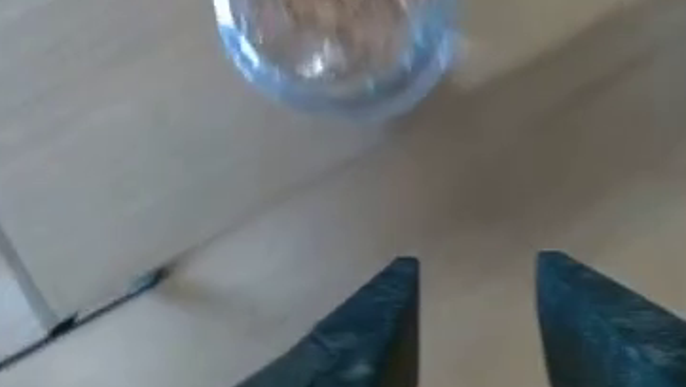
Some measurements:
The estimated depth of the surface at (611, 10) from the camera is 0.137 m.
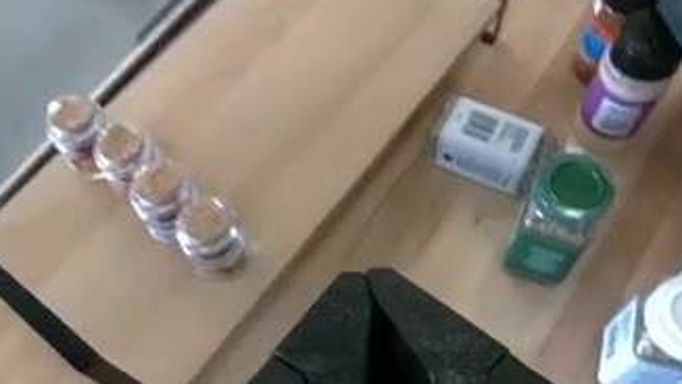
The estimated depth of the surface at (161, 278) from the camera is 0.450 m.
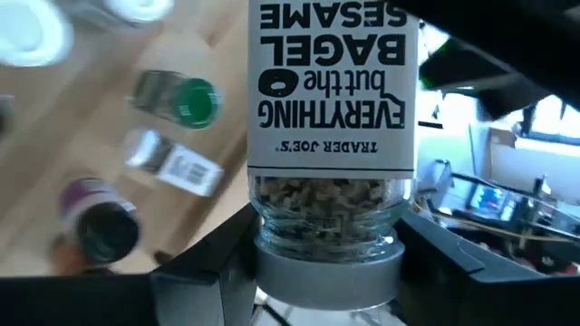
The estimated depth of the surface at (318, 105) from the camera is 0.072 m.
